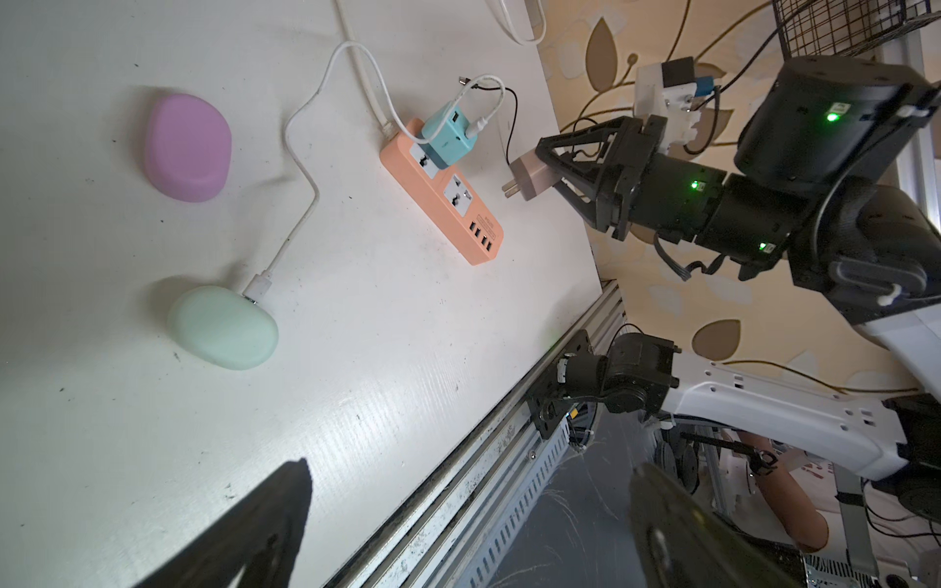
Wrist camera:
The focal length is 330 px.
Is the teal adapter beyond a 16 cm straight-line reach from the fingertips of the gripper? Return JSON.

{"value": true}

Is the orange power strip at a distance of more than 10 cm from the gripper's fingertips, in a straight line? Return JSON.

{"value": true}

